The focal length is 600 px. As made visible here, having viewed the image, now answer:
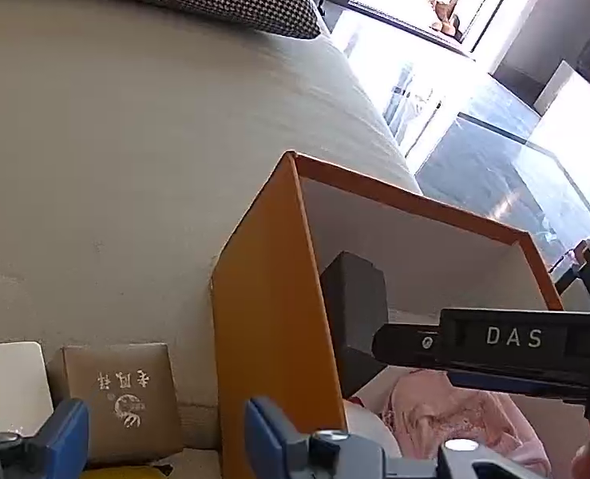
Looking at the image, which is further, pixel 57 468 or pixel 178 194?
pixel 178 194

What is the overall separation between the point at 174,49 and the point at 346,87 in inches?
10.35

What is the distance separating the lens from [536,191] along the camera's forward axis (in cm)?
205.8

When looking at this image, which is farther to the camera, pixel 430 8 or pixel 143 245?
pixel 430 8

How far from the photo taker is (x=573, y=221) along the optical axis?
2.04 m

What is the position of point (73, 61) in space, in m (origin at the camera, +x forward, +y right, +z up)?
(0.536, -0.209, 0.177)

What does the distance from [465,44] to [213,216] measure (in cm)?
296.1

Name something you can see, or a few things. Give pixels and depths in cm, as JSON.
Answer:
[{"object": "sofa seat", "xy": [48, 152], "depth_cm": 43.1}, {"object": "open box", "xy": [259, 342], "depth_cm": 32.1}, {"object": "square box", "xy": [121, 392], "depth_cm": 27.9}]

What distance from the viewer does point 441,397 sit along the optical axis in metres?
0.36

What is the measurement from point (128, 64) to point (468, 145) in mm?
1688

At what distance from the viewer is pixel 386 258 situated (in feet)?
1.40

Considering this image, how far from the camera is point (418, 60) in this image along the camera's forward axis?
252.7 cm

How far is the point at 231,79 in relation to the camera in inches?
25.08

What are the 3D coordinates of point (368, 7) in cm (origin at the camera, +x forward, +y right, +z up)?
(267.8, 38.2, 108.8)

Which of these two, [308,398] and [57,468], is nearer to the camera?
[57,468]

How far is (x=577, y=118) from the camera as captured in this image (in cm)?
255.3

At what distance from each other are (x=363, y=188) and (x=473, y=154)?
5.814ft

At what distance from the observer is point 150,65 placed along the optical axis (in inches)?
23.11
